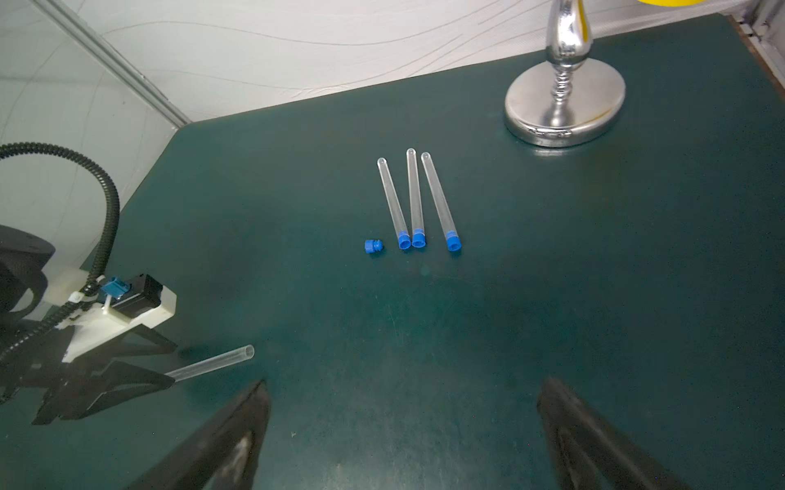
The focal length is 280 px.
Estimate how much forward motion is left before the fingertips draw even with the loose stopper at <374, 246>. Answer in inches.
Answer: 10.0 inches
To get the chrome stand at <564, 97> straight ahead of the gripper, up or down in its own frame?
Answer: up
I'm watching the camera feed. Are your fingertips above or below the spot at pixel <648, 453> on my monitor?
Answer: above
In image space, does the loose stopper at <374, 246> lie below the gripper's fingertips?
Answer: no
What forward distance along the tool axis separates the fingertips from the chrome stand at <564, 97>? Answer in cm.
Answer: 34.0 centimetres
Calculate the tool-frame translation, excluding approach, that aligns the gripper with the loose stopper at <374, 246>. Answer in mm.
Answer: left by 39 millimetres; down by 80 millimetres
